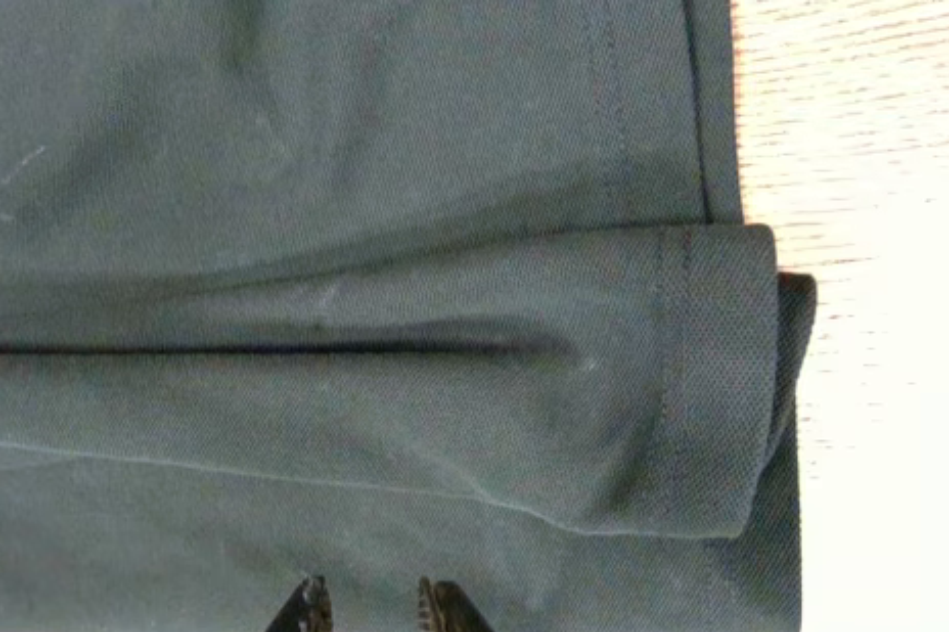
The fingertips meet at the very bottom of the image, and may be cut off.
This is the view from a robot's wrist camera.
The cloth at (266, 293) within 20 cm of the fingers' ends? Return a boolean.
true

